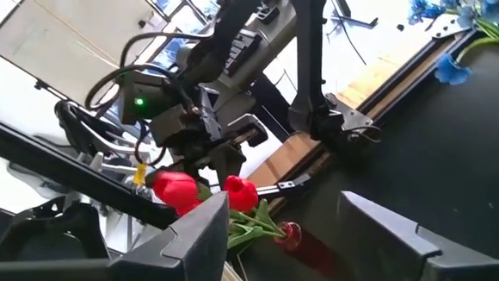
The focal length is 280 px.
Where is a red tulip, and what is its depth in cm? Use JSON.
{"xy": [239, 188], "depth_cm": 28.8}
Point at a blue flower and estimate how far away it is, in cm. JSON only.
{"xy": [450, 73], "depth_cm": 29.2}
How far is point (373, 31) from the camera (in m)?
2.14
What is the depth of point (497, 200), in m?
0.42
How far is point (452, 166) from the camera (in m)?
0.48
